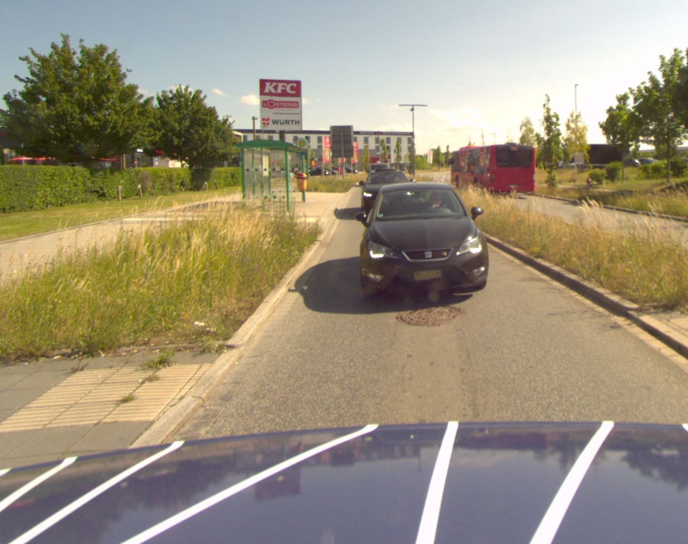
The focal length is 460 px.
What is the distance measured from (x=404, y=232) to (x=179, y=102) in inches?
1071

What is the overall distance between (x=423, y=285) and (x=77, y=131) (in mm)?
18598

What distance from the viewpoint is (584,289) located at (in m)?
5.57

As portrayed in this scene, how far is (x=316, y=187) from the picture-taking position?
30.3 m

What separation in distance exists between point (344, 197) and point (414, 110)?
1714 centimetres

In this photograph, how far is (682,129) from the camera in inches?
905

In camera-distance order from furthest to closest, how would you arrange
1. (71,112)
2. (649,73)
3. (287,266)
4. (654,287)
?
(649,73)
(71,112)
(287,266)
(654,287)

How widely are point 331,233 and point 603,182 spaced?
2648cm

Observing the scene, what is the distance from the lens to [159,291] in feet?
21.9

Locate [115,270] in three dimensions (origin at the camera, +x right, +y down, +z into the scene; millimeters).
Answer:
(-2993, -96, 7401)

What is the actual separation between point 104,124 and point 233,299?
1636 cm

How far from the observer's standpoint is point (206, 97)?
30866mm

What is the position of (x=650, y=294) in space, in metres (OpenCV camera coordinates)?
(3.44, 0.31, 4.60)

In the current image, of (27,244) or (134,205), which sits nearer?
(27,244)

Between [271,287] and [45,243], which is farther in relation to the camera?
[45,243]

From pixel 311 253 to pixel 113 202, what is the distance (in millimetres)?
14635

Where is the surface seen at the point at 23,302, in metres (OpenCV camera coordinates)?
(-3.23, 0.24, 5.96)

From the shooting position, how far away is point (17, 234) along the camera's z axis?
1276 centimetres

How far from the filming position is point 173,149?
101 feet

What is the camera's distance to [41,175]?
57.9 feet

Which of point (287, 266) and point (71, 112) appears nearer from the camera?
point (287, 266)

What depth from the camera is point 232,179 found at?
37945 mm

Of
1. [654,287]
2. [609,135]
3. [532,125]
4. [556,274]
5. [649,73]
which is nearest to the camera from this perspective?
[654,287]
